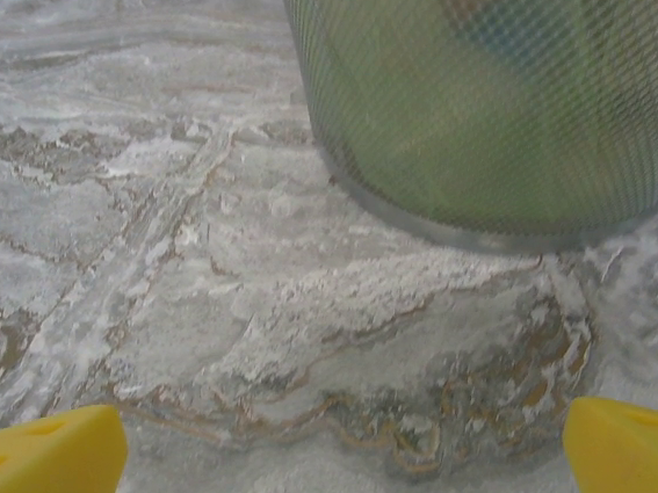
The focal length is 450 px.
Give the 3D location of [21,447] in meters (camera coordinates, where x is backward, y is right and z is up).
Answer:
(-0.073, -0.050, -0.032)

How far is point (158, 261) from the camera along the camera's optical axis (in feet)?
0.752

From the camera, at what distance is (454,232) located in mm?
214

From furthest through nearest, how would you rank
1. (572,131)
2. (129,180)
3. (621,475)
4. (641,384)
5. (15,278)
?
(129,180) > (15,278) > (641,384) > (572,131) > (621,475)

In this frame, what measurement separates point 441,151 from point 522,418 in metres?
0.106

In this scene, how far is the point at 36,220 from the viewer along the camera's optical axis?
0.831 feet

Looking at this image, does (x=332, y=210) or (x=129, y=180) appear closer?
(x=332, y=210)

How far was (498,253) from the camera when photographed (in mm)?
212

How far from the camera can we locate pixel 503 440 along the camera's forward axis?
0.545 ft

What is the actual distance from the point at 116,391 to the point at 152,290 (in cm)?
4.9

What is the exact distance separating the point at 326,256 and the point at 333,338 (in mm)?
42

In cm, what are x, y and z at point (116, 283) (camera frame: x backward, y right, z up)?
(-22.4, -10.4, -1.8)

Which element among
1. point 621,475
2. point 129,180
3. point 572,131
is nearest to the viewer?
point 621,475

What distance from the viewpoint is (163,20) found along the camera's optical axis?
14.36 inches

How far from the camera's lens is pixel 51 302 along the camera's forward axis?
0.222 m

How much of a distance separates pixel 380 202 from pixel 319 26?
89 millimetres

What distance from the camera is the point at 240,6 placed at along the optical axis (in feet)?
1.198

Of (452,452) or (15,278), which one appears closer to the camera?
(452,452)

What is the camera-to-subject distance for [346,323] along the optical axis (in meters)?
0.200

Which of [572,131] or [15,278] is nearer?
[572,131]

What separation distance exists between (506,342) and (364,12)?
13.8 cm

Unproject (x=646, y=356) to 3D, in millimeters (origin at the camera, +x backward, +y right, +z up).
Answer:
(-178, 128, -44)
